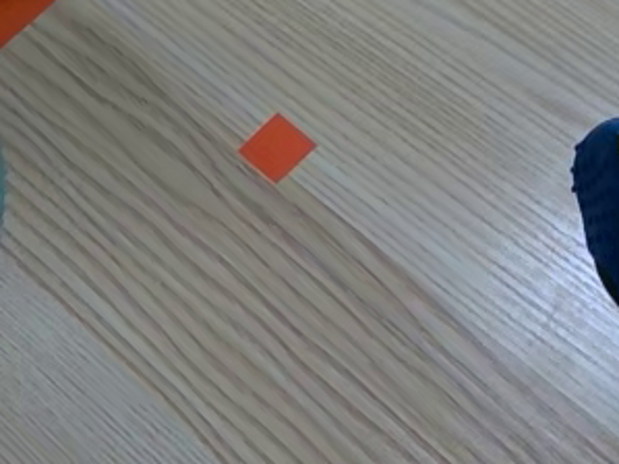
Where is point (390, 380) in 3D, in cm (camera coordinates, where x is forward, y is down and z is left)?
(26.2, 4.6, -2.6)

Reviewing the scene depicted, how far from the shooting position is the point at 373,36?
0.298 meters

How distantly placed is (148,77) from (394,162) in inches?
3.78

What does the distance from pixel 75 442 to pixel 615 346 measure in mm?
171

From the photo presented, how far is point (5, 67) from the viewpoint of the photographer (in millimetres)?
303

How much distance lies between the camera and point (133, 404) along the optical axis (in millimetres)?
264

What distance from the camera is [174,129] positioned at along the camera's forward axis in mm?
291

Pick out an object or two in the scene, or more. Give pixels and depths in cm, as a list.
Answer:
- small red square [278,148]: 28.7 cm

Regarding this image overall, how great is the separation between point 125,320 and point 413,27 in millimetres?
146

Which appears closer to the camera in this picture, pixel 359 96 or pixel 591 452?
pixel 591 452

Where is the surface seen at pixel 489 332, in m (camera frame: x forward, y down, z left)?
(0.264, 0.032, -0.058)

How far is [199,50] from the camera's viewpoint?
0.300 metres

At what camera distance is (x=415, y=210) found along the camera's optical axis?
0.277 metres

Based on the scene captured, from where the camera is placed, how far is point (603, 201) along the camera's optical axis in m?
0.108

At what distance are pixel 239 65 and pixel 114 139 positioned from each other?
0.170ft

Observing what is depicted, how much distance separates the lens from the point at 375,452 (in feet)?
0.839

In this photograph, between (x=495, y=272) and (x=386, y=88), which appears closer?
(x=495, y=272)
